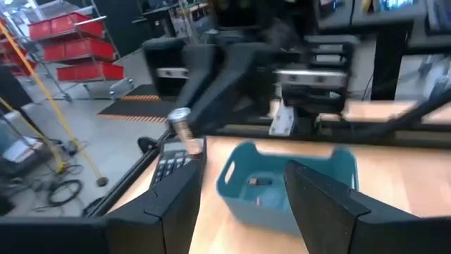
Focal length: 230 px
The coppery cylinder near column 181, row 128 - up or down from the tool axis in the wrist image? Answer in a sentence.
Shift up, then it points at the coppery cylinder near column 181, row 128.
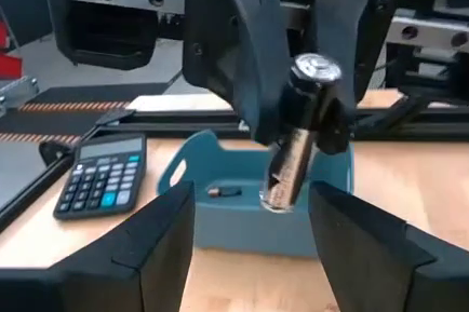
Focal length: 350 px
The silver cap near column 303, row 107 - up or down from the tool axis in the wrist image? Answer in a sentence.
Shift up, then it points at the silver cap near column 303, row 107.
